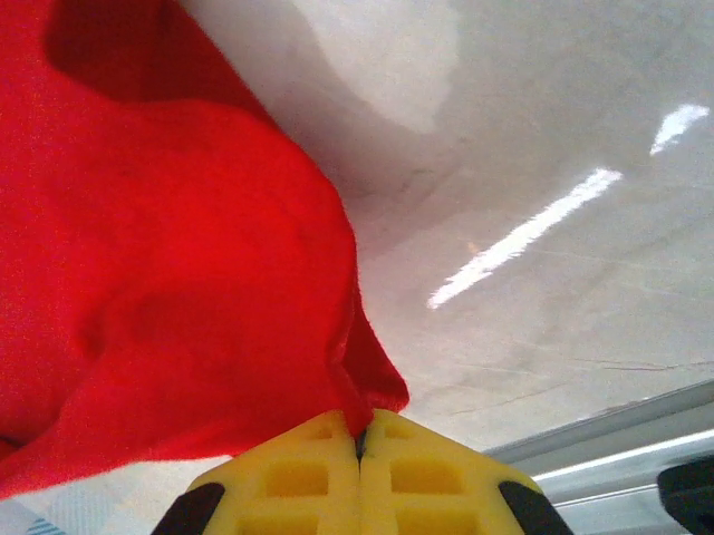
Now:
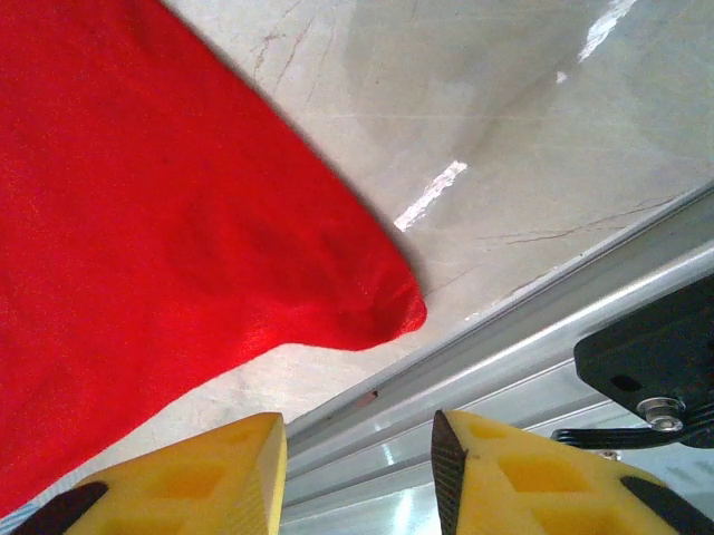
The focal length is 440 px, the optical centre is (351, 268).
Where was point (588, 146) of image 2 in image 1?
[701, 298]
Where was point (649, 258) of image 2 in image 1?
out of view
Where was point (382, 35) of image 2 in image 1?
[523, 184]
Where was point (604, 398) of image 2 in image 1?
[682, 531]
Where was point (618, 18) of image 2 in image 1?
out of view
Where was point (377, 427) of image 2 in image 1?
hidden
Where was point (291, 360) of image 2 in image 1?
hidden
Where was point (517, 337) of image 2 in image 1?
[595, 453]
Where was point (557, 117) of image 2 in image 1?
[674, 270]
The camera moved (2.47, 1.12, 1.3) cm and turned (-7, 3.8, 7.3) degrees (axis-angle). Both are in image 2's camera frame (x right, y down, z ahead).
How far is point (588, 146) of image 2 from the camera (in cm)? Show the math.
In image 1: (701, 298)
Lens distortion: small
Without the rotation = (701, 298) rotated by (7, -3.8, -7.3) degrees = (655, 203)
Disparity in x = 655 - 588 = 67 px
Pixels from centre = 655 - 351 = 304 px
Depth = (focal length × move right - pixels from centre × move ahead) / disparity = (440 × 2.47 - 304 × 1.3) / 67 = (1086.8 - 395.2) / 67 = 691.6 / 67 = 10.3 cm
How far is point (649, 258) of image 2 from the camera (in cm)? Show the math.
In image 1: out of view, so can't triangulate
Estimated depth ≈ 11.9 cm
